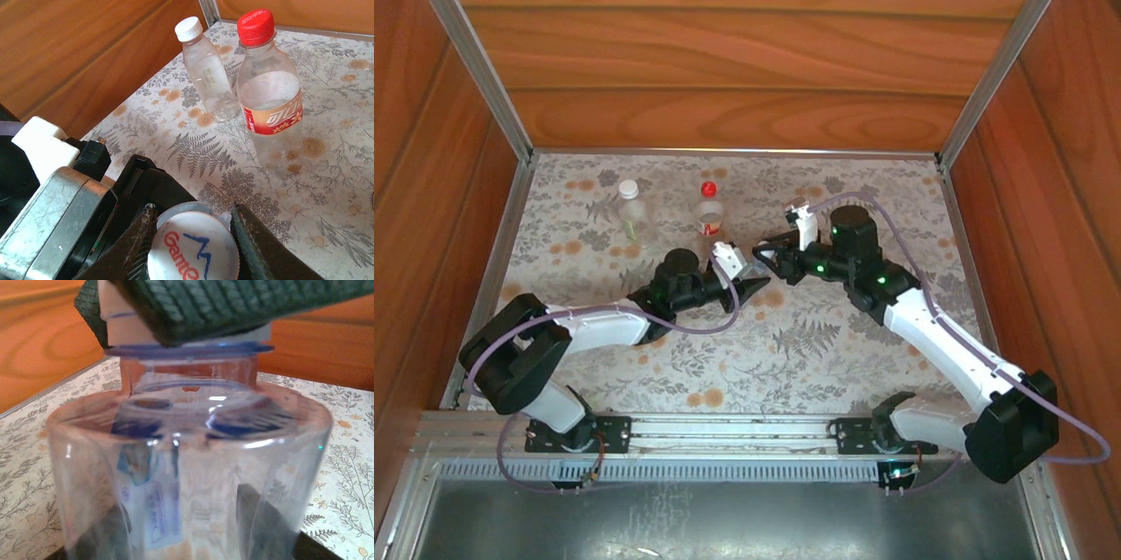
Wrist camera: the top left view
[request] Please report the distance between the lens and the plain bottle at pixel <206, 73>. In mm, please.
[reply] approximately 381 mm
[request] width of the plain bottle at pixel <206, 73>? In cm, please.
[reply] approximately 5.7 cm
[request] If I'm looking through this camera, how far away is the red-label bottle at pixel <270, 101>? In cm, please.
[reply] approximately 22.8 cm
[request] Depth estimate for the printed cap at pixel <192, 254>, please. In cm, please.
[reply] approximately 7.1 cm
